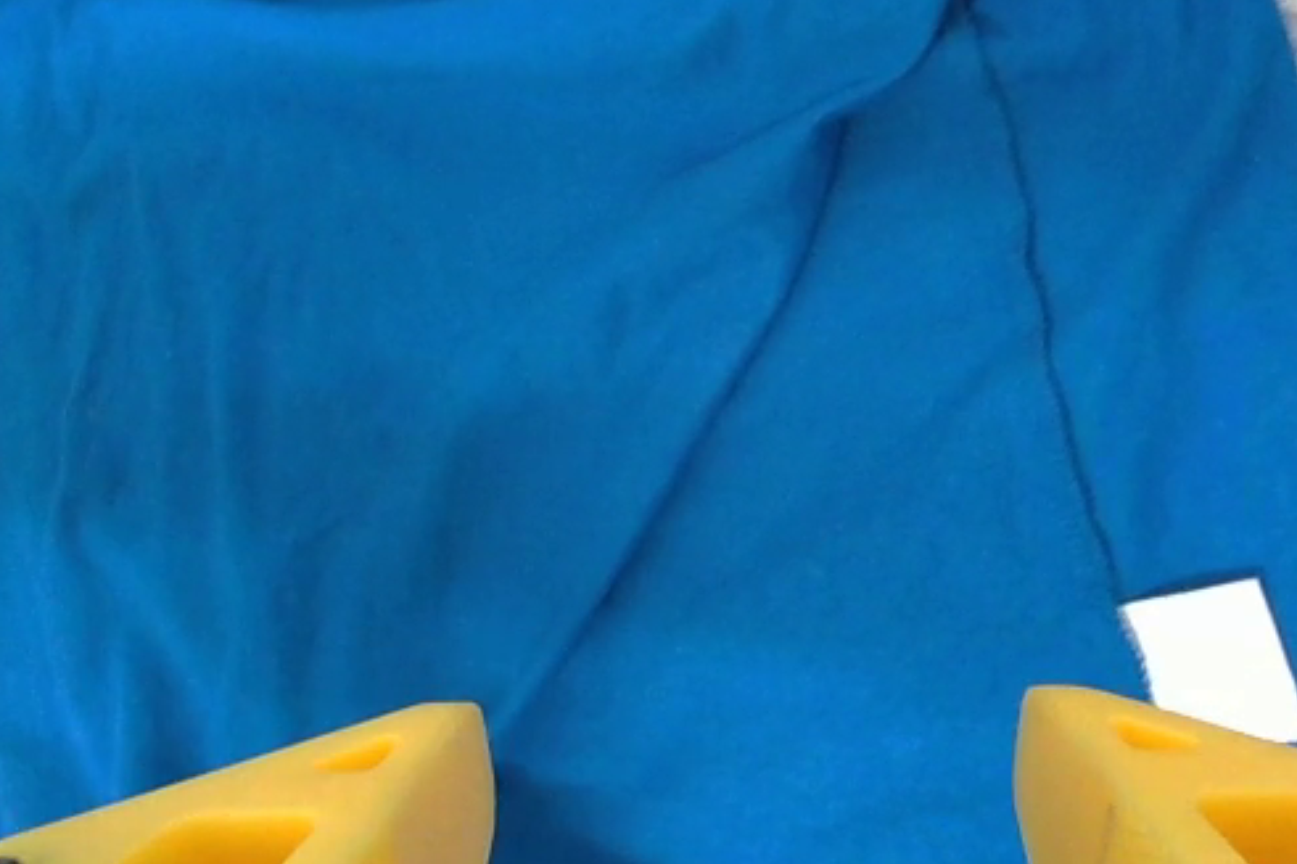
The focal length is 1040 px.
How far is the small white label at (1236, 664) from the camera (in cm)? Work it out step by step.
True size ≈ 2.7 cm
Endpoints: (1150, 693), (1283, 649)
Size in pixels = √((1283 − 1150)² + (693 − 649)²) = 140 px
Distance from the camera = focal length × true size ÷ size in pixels = 1040 × 2.7 ÷ 140 = 20.1 cm
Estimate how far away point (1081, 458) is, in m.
0.216
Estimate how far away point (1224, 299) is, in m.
0.208
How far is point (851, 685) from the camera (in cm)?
23.3
